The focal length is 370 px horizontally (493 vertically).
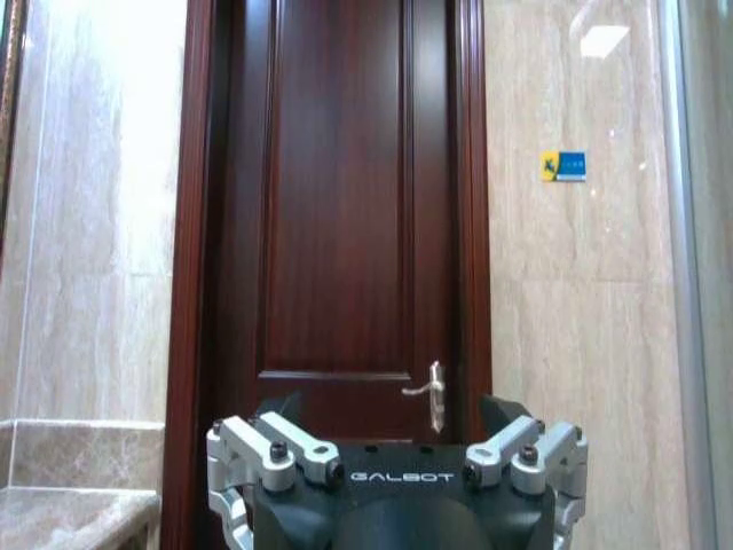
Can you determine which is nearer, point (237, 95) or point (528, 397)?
point (528, 397)

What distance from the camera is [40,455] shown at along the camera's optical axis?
920 mm

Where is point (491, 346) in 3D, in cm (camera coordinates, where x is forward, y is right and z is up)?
(95.7, 31.1, -12.8)

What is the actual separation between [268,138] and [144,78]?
1.144 ft

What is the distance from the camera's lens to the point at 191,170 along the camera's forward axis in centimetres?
97.8

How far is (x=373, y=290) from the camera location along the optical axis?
1063 millimetres

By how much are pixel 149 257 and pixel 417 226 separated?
2.401ft

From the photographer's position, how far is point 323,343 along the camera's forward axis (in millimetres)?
1049

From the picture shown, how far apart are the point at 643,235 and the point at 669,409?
1.120 feet

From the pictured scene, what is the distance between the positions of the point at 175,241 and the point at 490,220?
32.43 inches

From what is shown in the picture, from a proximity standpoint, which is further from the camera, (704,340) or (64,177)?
(64,177)

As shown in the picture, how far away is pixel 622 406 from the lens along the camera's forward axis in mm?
944

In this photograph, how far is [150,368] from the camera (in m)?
0.957

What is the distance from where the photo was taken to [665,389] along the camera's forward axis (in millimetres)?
948

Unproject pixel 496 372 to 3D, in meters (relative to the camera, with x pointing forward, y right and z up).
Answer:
(0.951, 0.321, -0.177)

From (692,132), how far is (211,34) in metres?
1.318

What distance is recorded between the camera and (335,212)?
1.084 metres

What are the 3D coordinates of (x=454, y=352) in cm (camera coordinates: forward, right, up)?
(102.7, 22.9, -14.9)

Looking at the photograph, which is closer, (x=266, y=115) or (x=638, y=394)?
(x=638, y=394)

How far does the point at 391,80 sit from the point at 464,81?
22.5 centimetres

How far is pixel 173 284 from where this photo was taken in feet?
3.108
